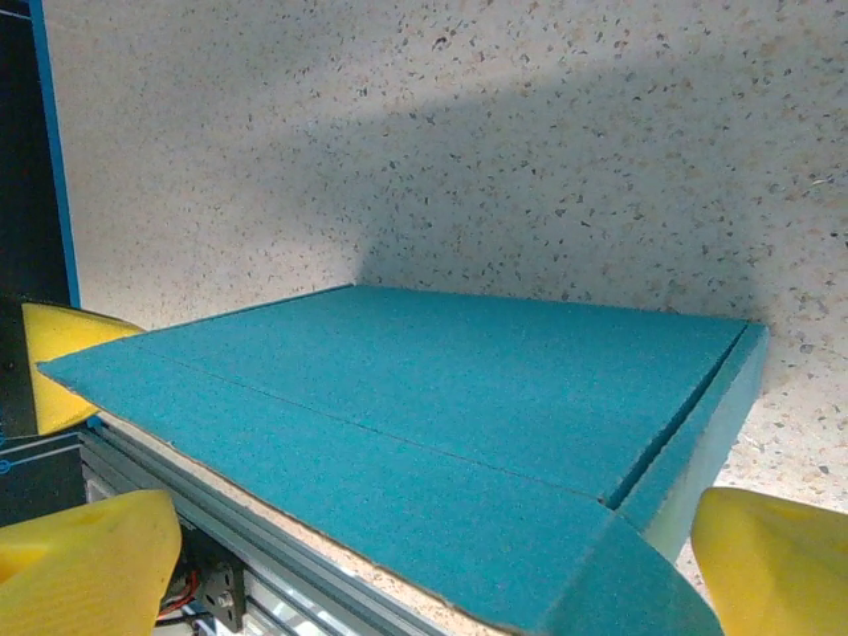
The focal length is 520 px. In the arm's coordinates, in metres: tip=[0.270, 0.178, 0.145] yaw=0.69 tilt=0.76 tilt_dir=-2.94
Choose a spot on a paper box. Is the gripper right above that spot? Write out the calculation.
Paper box: at (437, 412)
Going straight down, the gripper lands at: (433, 516)
Gap right in the picture ≈ -0.015 m
Gap up in the picture ≈ 0.011 m
Picture right, in the arm's axes = (cos(yaw), sin(yaw)) = (cos(0.69), sin(0.69)) = (0.771, 0.637)
Picture up, in the arm's axes = (-sin(yaw), cos(yaw)) = (-0.637, 0.771)
Move = gap right · picture right + gap up · picture up = -0.015 · (0.771, 0.637) + 0.011 · (-0.637, 0.771) = (-0.019, -0.001) m
Target = tip + move = (0.270, 0.178) + (-0.019, -0.001) = (0.251, 0.177) m
Distance to move = √((-0.019)² + (-0.001)²) = 0.019 m
Lined up (within 0.02 m)? 0.019 < 0.02, so yes
